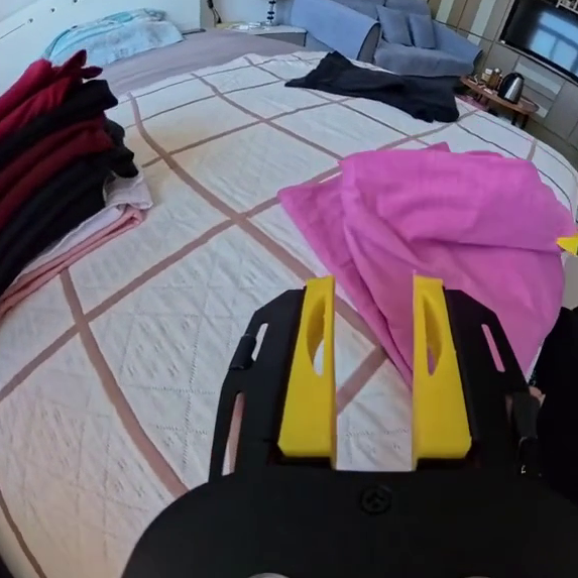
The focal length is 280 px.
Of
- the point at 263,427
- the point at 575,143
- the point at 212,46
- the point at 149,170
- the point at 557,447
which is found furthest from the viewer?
the point at 575,143

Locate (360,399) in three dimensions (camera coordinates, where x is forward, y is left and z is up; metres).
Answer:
(0.187, -0.048, -0.079)

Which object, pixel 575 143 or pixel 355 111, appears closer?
pixel 355 111

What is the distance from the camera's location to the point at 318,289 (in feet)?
0.36

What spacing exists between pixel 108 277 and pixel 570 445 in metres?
0.54

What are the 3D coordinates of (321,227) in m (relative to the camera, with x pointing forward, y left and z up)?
(0.272, -0.030, 0.060)

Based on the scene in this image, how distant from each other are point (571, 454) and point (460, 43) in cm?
339.5

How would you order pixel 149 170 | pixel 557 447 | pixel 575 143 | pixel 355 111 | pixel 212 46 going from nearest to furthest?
pixel 557 447 → pixel 149 170 → pixel 355 111 → pixel 212 46 → pixel 575 143

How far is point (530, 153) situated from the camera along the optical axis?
0.42 m

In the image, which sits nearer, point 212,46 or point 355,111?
point 355,111

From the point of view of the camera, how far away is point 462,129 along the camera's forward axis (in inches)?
18.03

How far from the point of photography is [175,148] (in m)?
0.38

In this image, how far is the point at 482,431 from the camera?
0.175 ft

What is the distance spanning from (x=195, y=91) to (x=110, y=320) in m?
0.55

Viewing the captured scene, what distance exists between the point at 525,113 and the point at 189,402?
2378mm

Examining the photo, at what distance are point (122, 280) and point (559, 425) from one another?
0.51 m

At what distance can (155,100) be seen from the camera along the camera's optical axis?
513mm

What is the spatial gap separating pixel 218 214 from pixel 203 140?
180 millimetres

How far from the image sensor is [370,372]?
0.20 meters

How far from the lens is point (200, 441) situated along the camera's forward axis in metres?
0.17

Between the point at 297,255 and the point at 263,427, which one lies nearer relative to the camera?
the point at 263,427

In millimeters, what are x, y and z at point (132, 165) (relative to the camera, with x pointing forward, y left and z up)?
(277, 178, 129)

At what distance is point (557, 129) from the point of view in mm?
1701
